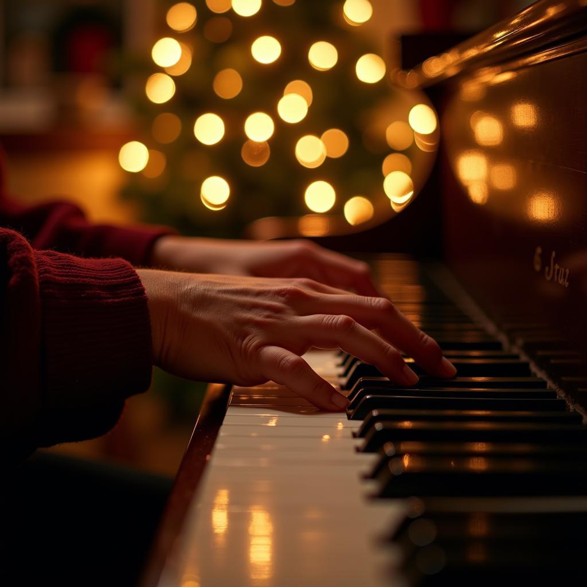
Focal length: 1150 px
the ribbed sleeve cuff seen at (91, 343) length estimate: 3.3 inches
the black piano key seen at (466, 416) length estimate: 3.8 inches
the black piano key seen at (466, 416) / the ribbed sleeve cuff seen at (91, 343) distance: 6.9 inches
